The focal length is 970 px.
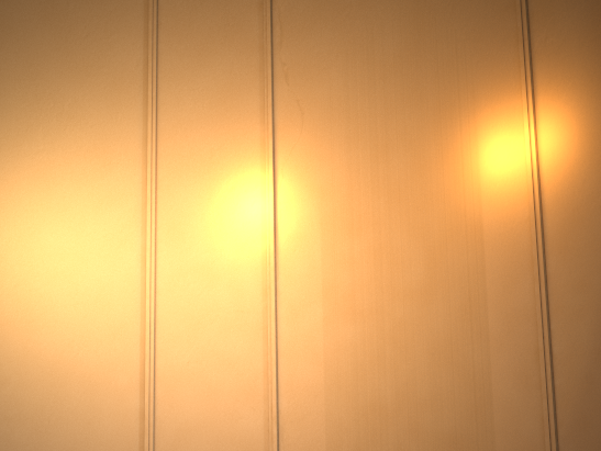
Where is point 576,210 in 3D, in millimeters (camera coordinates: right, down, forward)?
(1084, -57, 3895)

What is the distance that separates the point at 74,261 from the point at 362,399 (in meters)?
1.73

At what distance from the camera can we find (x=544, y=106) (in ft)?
13.4

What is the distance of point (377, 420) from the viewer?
14.3 ft

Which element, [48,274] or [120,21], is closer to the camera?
[48,274]

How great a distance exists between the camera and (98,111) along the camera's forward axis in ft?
17.4

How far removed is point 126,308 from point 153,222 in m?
0.47

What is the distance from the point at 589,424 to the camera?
145 inches

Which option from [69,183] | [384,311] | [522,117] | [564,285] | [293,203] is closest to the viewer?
[564,285]

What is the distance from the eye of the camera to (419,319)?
433cm

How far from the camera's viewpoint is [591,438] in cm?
367

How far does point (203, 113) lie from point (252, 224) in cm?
69

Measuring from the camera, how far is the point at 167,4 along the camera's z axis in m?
5.38

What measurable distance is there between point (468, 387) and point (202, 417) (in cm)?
137

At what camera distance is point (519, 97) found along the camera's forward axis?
4.20 m

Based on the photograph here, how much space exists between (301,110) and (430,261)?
3.59 feet

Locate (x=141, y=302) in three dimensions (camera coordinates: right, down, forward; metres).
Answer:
(-0.82, 0.40, 4.98)

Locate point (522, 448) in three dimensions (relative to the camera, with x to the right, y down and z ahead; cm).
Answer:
(89, 89, 388)

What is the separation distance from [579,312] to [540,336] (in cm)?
19

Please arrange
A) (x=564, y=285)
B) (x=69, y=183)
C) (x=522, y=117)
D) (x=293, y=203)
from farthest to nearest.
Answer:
1. (x=69, y=183)
2. (x=293, y=203)
3. (x=522, y=117)
4. (x=564, y=285)

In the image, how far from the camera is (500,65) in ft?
14.1

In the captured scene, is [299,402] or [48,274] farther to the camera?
[48,274]

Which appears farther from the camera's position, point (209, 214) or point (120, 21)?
point (120, 21)
